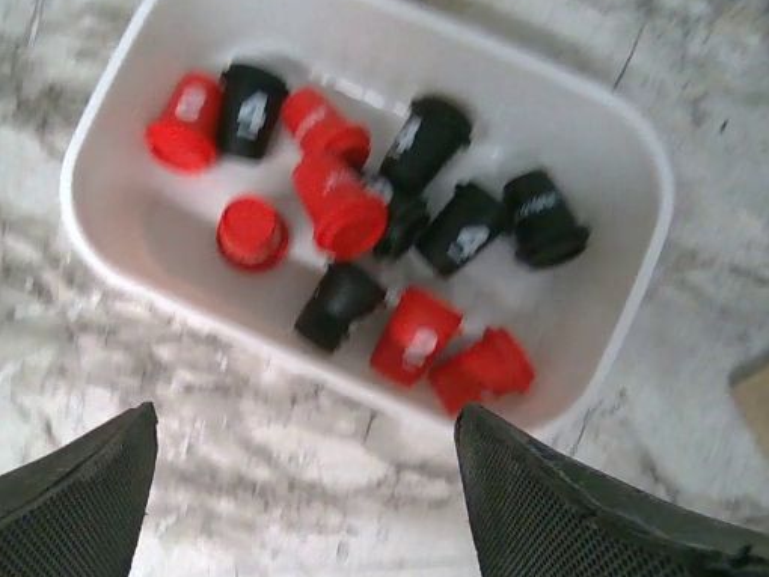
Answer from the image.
Query: does the white basket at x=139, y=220 fall within 17 inches of gripper tips
Return a boolean.
Result: True
Query: How far should the end effector advance along its axis to be level with the black coffee capsule at x=551, y=238? Report lengths in inches.
Result: 5.3
Query: Which way should I jog the tool to line it up with the black coffee capsule at x=551, y=238, left or right?
Result: right
